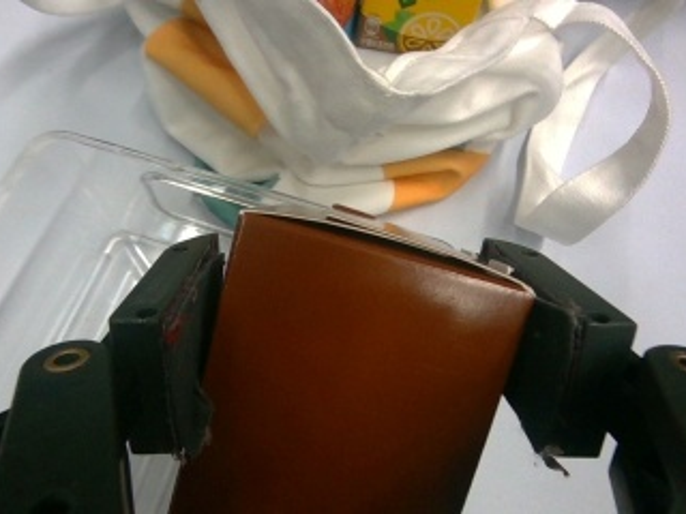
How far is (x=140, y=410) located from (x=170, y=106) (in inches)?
7.61

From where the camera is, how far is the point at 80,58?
0.27 metres

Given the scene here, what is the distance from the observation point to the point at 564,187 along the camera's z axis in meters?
0.21

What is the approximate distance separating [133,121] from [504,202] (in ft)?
0.69

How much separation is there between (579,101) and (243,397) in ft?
0.95

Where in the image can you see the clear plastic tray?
(13, 258)

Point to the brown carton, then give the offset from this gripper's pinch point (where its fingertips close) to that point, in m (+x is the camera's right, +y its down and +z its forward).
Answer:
[356,375], offset (0.001, 0.018, -0.033)

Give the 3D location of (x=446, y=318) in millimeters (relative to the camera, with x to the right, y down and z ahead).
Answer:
(17, 10, 79)

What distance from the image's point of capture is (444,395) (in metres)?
0.08

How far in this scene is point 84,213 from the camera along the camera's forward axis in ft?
0.76

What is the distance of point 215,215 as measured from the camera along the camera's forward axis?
0.23m

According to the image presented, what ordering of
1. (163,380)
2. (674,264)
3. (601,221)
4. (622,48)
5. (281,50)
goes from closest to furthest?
1. (163,380)
2. (281,50)
3. (601,221)
4. (674,264)
5. (622,48)

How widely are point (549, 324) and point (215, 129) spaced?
18.9 centimetres

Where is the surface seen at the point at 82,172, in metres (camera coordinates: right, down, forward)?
(-0.140, -0.046, 0.239)

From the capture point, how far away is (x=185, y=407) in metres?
0.08

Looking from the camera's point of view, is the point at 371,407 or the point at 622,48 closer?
the point at 371,407

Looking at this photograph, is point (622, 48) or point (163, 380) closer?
point (163, 380)

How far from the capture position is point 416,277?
3.06 inches

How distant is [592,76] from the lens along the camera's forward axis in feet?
0.98
